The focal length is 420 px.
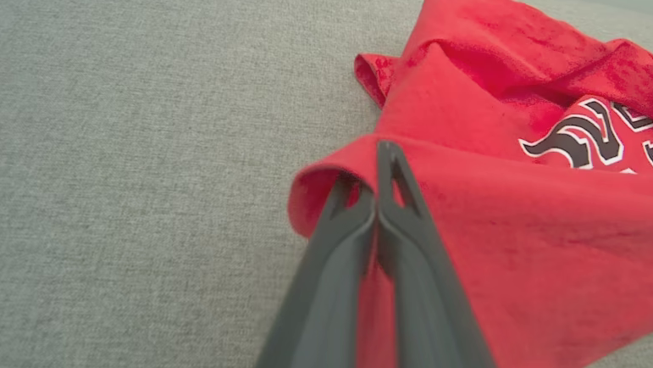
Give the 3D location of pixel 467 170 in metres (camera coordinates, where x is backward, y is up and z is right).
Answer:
(-0.136, 0.004, 0.047)

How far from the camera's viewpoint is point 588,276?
0.15 metres

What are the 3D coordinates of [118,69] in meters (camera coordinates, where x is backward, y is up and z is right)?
(-0.221, 0.061, -0.111)

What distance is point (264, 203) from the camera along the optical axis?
188 millimetres

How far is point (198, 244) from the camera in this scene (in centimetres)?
17.5

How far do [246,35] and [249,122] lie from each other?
0.07 m

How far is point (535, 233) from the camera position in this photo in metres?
0.14

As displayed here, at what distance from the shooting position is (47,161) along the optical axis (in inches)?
7.33

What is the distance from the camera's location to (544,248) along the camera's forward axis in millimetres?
146

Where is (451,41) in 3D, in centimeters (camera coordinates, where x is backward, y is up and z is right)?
(-19.5, 7.1, 6.2)

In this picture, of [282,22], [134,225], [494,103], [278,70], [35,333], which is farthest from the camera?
[282,22]

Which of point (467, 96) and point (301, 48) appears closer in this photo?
point (467, 96)

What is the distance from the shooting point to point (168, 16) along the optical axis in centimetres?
25.2

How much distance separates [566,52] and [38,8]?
311 millimetres

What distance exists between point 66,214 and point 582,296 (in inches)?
8.05

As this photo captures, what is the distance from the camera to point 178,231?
0.18 meters

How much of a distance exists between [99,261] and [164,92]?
0.09 meters

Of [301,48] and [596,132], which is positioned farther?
[301,48]

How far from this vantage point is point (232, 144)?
0.663 ft

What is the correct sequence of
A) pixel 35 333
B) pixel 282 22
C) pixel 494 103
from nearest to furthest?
1. pixel 35 333
2. pixel 494 103
3. pixel 282 22

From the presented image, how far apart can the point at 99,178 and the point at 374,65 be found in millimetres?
146

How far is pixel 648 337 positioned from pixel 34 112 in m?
0.30

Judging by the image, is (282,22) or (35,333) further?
(282,22)
